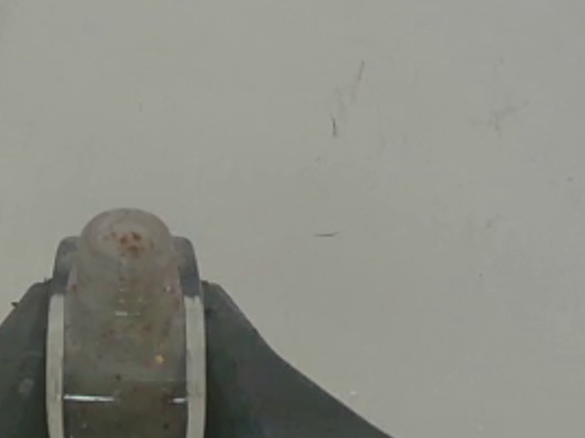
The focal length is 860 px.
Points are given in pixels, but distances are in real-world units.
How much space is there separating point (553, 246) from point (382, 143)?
11.5 centimetres

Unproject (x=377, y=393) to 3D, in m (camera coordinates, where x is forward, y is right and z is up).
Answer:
(0.483, 0.045, -0.095)

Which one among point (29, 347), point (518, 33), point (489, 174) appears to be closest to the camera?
point (29, 347)

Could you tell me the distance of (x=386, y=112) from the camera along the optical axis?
0.54m

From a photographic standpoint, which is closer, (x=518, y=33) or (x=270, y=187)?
(x=270, y=187)

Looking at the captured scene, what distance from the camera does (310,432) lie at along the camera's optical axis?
8.5cm

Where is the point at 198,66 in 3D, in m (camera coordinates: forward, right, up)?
(0.526, -0.058, 0.094)

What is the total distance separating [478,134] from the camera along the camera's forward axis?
547 millimetres

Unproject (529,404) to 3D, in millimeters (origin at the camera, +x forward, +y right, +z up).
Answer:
(498, 126, -101)

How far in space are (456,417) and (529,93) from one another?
0.21m

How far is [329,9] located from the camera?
55.6 cm

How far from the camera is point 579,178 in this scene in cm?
55.1

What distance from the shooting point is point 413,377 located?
490 millimetres

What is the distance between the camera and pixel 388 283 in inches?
19.88

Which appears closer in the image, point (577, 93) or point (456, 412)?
point (456, 412)

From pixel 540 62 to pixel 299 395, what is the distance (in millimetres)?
514

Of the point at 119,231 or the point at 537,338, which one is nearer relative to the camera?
the point at 119,231

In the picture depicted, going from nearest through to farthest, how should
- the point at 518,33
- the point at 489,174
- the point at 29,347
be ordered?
1. the point at 29,347
2. the point at 489,174
3. the point at 518,33

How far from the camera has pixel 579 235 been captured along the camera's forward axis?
1.766ft

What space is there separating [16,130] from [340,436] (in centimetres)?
44.4

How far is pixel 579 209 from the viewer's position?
544 millimetres

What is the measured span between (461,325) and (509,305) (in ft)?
0.10

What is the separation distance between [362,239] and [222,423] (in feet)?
1.37
